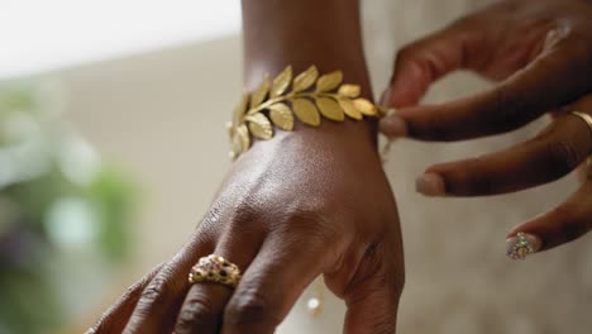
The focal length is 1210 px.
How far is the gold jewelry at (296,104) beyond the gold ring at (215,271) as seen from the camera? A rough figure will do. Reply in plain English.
Subtracting the depth of the gold ring at (215,271) from that of the gold jewelry at (296,104) gives 3 inches.
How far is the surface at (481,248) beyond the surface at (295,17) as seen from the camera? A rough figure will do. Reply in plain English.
Subtracting the depth of the surface at (295,17) from that of the surface at (481,248) gives 4 inches.
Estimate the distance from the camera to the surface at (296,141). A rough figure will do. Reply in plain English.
The surface at (296,141) sits 20 inches from the camera.
